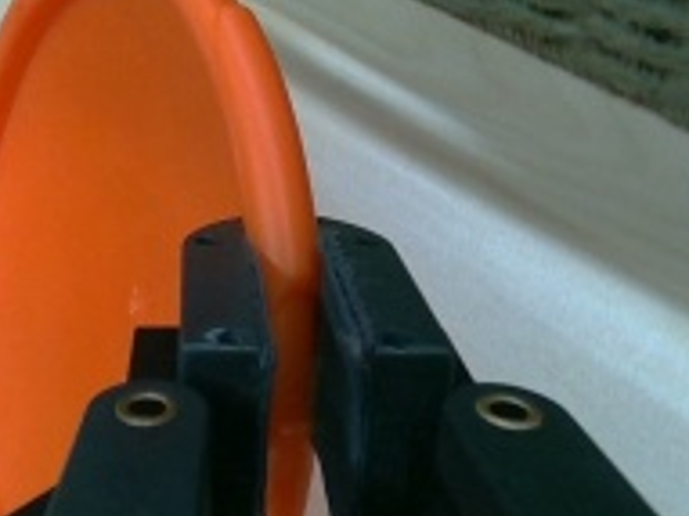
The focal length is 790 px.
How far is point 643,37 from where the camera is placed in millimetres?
193

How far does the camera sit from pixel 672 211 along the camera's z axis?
201 mm

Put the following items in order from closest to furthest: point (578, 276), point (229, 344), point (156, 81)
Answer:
1. point (229, 344)
2. point (156, 81)
3. point (578, 276)

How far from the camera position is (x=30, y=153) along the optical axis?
0.20 meters

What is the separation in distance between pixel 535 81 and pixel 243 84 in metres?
0.14

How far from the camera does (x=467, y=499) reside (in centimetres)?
6.7

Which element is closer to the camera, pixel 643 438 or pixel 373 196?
pixel 643 438

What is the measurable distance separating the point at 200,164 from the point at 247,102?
70 mm

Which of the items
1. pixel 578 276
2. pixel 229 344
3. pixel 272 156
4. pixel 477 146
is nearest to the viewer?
pixel 229 344

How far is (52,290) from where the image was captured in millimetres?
201

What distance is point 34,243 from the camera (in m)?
0.20

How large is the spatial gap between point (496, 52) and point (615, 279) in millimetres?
75

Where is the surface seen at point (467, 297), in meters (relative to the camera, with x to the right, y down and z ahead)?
(0.029, 0.009, 0.199)

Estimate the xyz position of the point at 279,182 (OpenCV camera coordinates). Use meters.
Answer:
(-0.008, -0.009, 0.094)

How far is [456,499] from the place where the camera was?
0.226 feet

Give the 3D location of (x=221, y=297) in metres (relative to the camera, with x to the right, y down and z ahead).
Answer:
(-0.013, 0.004, 0.084)

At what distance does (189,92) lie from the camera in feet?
0.54

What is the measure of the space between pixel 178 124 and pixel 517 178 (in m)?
0.09

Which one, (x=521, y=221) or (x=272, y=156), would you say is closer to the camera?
(x=272, y=156)

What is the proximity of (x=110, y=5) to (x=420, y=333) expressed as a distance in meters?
0.13

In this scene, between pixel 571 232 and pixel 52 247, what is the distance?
0.433 feet

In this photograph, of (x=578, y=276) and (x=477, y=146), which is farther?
(x=477, y=146)

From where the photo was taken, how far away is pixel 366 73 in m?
0.24
